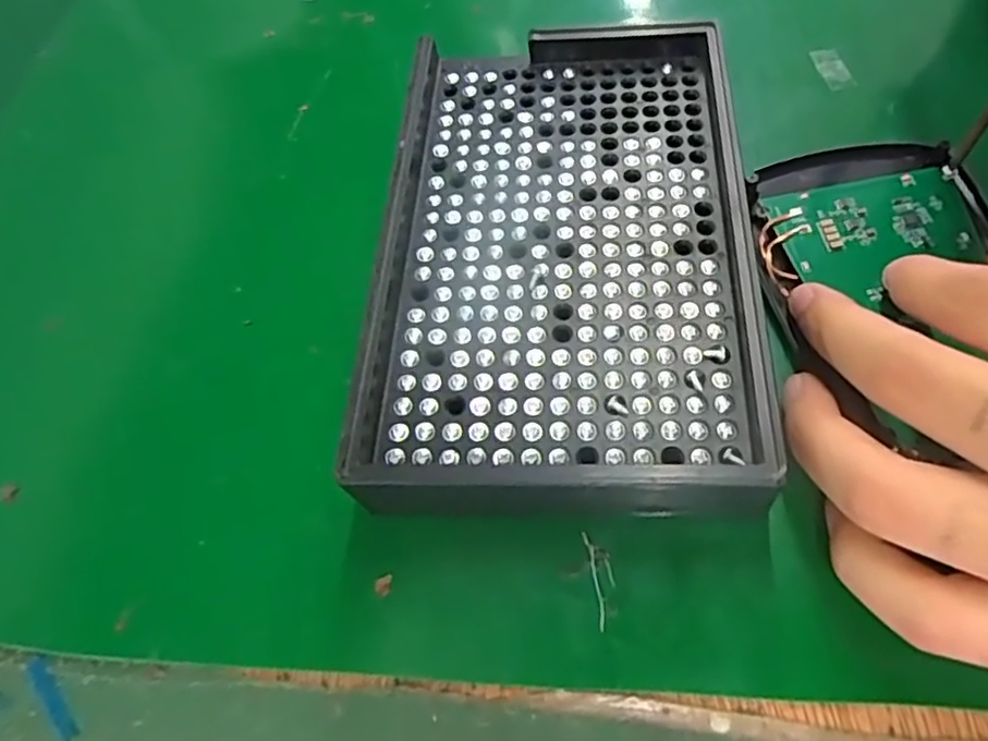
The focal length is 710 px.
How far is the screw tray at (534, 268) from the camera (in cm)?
18.5
